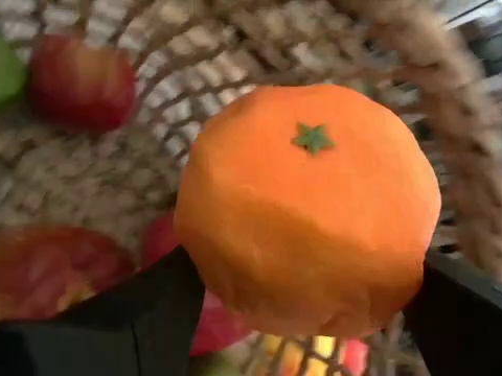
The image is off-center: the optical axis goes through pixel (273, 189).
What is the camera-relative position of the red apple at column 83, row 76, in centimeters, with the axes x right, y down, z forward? (-10.5, -6.4, 18.9)
